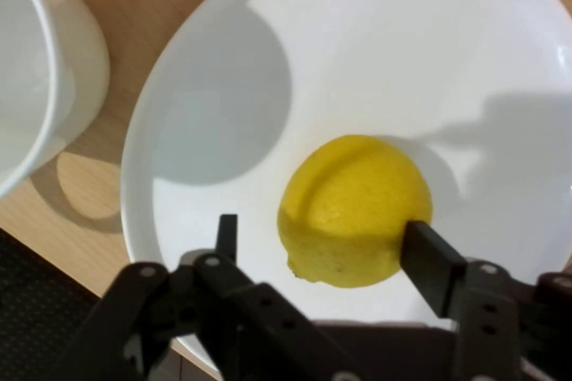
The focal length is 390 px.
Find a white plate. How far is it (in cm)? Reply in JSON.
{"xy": [445, 57], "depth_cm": 20.3}
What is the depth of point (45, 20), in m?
0.096
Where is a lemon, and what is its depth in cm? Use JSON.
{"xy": [356, 200], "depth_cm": 17.2}
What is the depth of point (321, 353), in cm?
7.5
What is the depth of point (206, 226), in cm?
21.6
